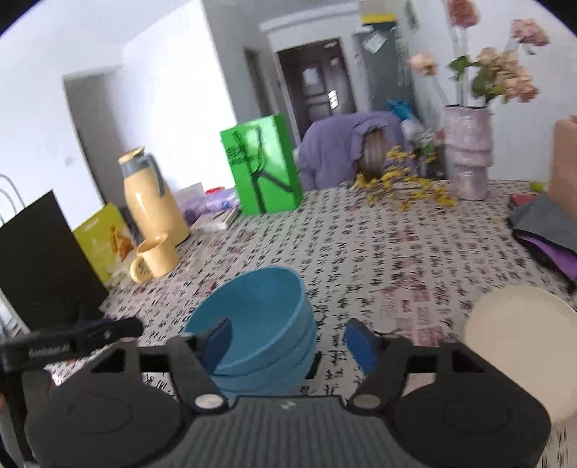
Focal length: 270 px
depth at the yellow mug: 23 inches
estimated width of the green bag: 7 inches
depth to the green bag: 26 inches
